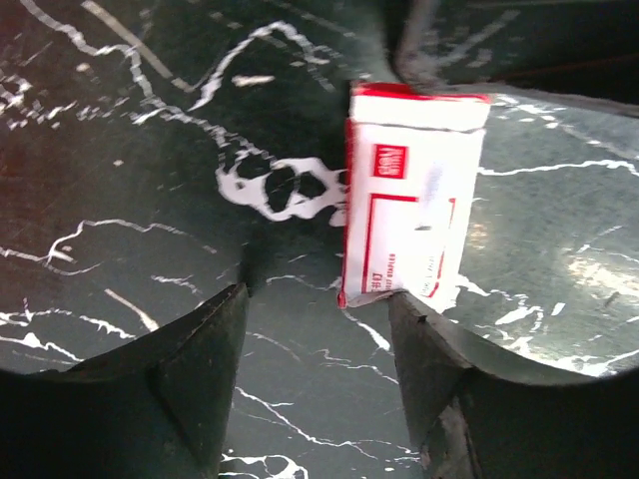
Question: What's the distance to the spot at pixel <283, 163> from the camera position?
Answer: 12.9cm

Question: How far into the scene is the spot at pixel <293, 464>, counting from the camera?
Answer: 20.5cm

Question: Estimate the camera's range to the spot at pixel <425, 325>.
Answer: 10.1cm

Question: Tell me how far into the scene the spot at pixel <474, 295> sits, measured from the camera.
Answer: 15.1cm

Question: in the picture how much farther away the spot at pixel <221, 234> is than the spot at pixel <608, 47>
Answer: 7.7cm

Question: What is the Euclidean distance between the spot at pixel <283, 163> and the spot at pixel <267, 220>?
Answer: 2.2cm

